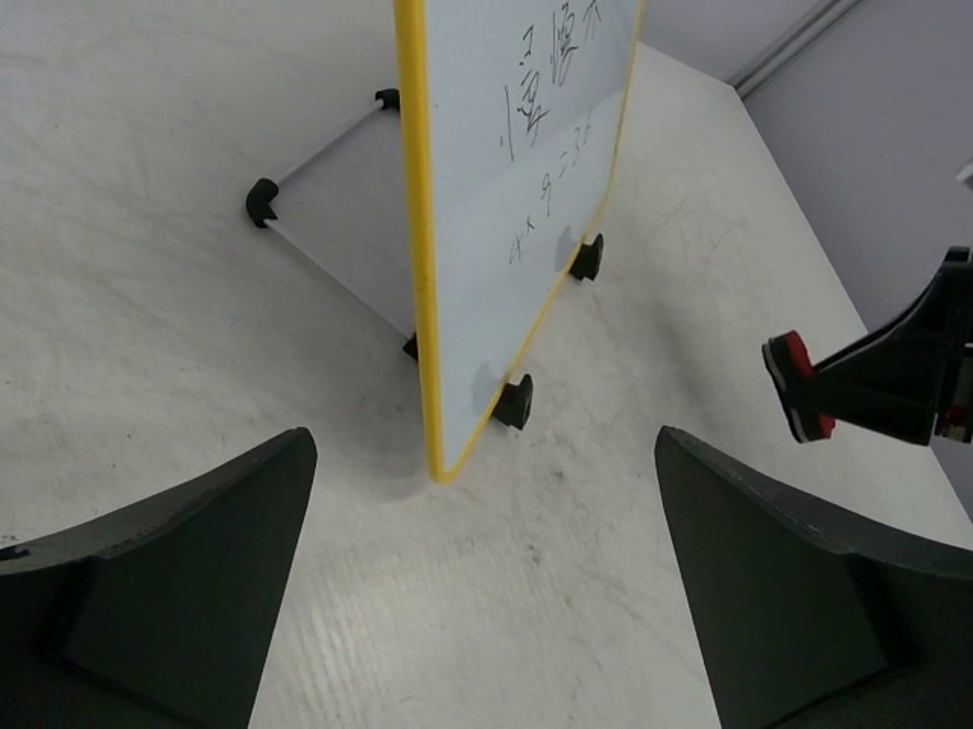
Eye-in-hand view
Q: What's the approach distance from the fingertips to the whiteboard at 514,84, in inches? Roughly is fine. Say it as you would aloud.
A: Five inches.
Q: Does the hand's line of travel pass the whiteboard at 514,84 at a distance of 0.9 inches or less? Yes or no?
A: No.
